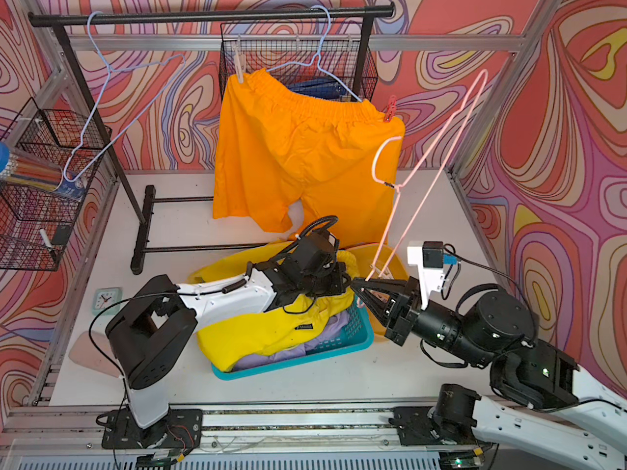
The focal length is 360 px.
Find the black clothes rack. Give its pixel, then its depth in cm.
(147, 247), 104.3 cm
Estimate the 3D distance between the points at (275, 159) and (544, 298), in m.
0.737
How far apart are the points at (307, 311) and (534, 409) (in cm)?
39.1
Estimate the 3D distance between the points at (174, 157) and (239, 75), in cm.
52.7
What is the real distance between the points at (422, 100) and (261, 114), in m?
0.554
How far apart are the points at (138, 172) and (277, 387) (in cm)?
84.3
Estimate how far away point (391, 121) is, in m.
0.690
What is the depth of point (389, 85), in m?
1.031
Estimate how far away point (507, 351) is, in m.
0.447
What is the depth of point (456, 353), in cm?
49.2
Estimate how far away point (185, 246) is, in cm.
101.4
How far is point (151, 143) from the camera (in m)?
1.175
